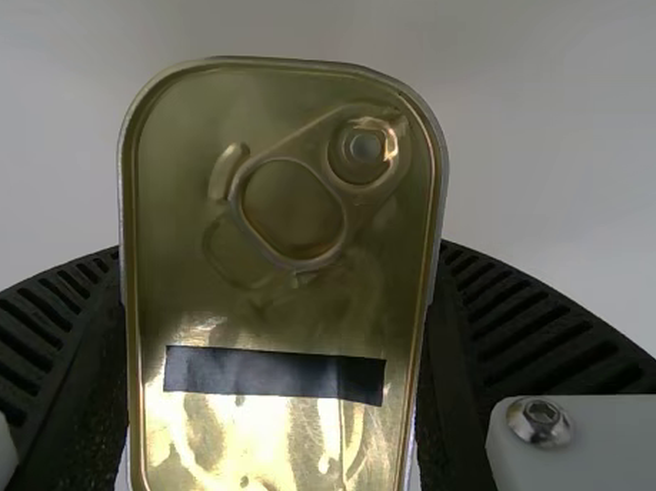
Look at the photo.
Question: Is distance camera to the dark strip seen at (273, 374) smaller than 2 inches?
Answer: Nope.

Question: Is distance camera to the spot at (499, 186) smaller than 4.5 inches?
Answer: Nope.

Question: Is distance camera to the spot at (373, 293) smaller than 6.6 inches?
Answer: Yep.

Question: Is distance camera to the spot at (6, 79) smaller than 10 inches?
Answer: Yep.

Question: Is distance camera to the spot at (222, 320) smaller than 6 inches?
Answer: Yep.

Question: Is distance camera to the spot at (588, 53) smaller than 5 inches?
Answer: Nope.

